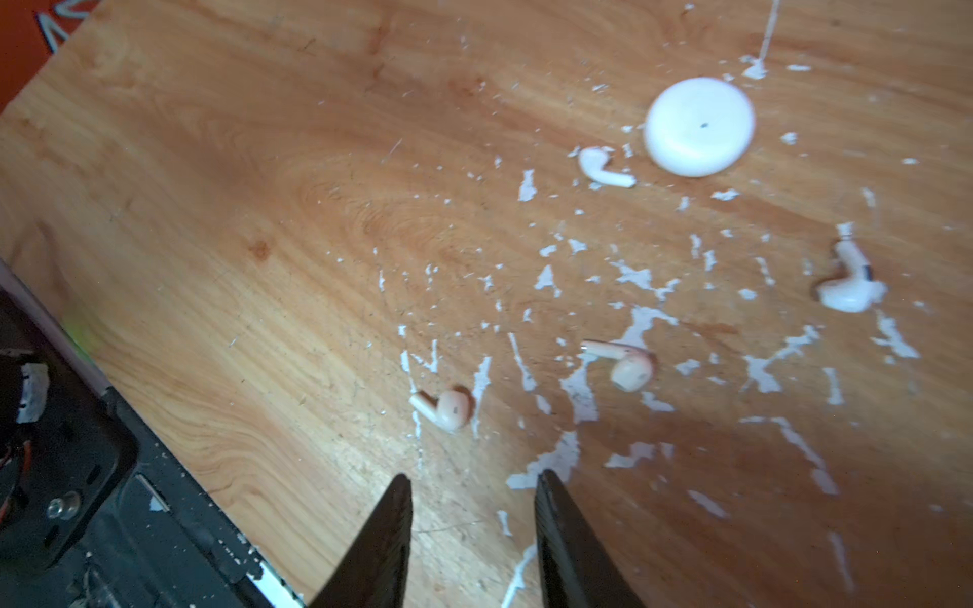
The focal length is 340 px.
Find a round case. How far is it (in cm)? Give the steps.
Position in the image: (697, 125)
Edge pixels: (683, 176), (715, 79)
Span in pixels = √((715 - 683)² + (176 - 79)²) = 102 px
Physical span ≈ 4.9 cm
Distance = focal length · physical span / span in pixels = 340 · 4.9 / 102 = 16.3 cm
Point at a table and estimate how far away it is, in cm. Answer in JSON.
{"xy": [237, 211], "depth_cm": 23.6}
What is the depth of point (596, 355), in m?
0.17
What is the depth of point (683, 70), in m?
0.20
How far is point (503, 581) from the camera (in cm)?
15.0
